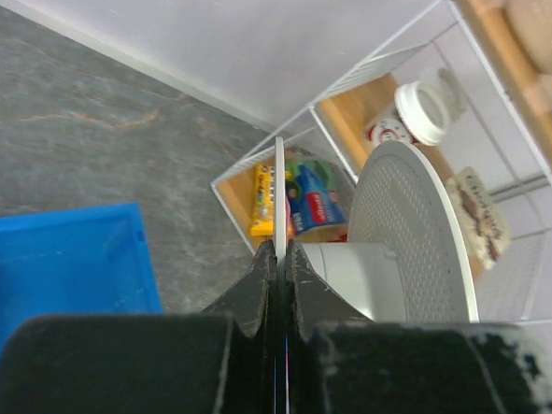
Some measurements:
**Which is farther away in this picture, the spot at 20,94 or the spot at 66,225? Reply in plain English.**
The spot at 20,94 is further.

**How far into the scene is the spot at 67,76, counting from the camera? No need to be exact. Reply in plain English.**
Approximately 20 in.

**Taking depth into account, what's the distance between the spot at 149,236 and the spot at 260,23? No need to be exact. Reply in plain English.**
approx 13 in

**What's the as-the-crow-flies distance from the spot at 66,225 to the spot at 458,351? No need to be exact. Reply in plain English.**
15 in

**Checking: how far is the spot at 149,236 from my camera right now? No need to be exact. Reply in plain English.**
It's 20 in away.

